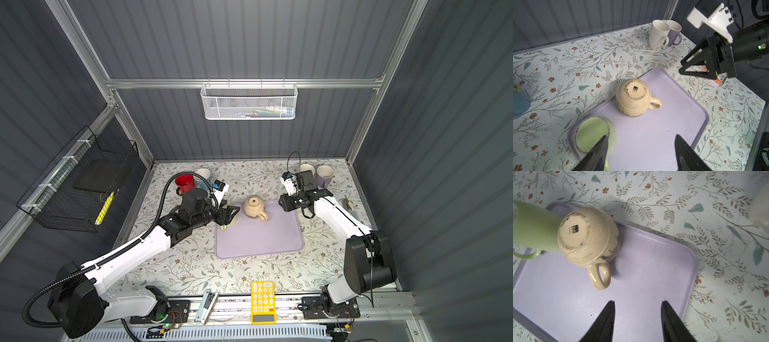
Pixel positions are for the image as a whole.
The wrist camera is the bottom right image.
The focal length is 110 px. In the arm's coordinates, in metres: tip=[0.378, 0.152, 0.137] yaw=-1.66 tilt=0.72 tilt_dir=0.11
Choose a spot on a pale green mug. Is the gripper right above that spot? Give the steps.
Pale green mug: at (530, 226)
Going straight down, the gripper lands at: (648, 287)
Offset right in the picture ≈ -0.191 m
Offset up in the picture ≈ 0.097 m
Picture right, in the arm's axes = (cos(yaw), sin(yaw)) = (cos(-1.66), sin(-1.66)) = (-0.089, -0.996)
Picture up, in the arm's axes = (-sin(yaw), cos(yaw)) = (0.996, -0.089)
Move = offset right · picture right + offset up · picture up = -0.191 · (-0.089, -0.996) + 0.097 · (0.996, -0.089) = (0.114, 0.182) m
Goal = tip + move = (0.378, 0.152) + (0.114, 0.182) = (0.492, 0.334) m
Distance to move = √(0.114² + 0.182²) = 0.215 m
Lined up (within 0.02 m)? 0.215 ≥ 0.02, so no
